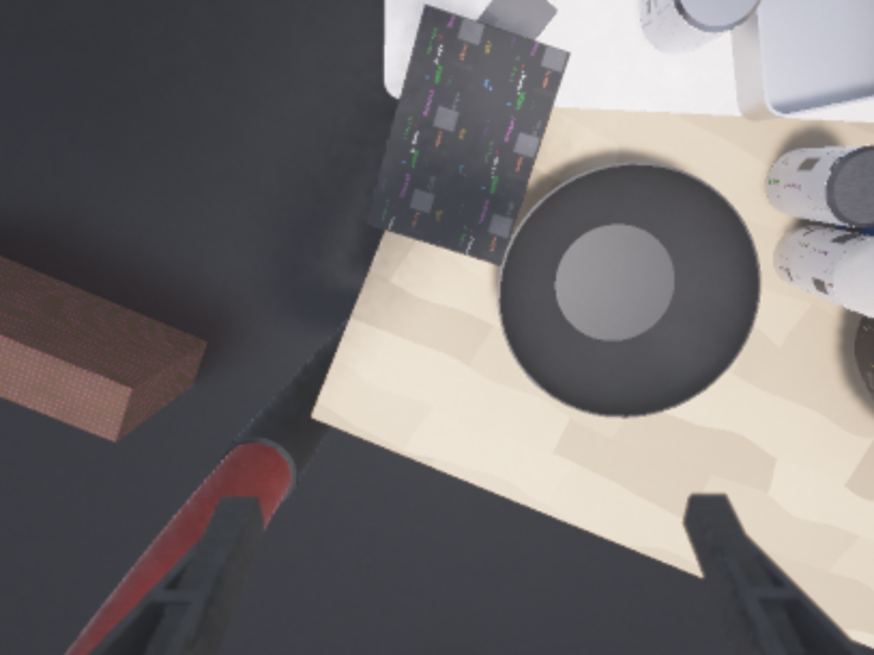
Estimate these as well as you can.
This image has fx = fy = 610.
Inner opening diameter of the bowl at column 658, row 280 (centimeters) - 24.2 centimetres
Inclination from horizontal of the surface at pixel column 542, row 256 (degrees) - 40°
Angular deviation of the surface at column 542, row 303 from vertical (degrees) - 51°
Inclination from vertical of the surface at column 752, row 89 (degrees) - 1°
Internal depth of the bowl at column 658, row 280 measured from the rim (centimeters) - 6.3 centimetres
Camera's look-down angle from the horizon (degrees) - 74°
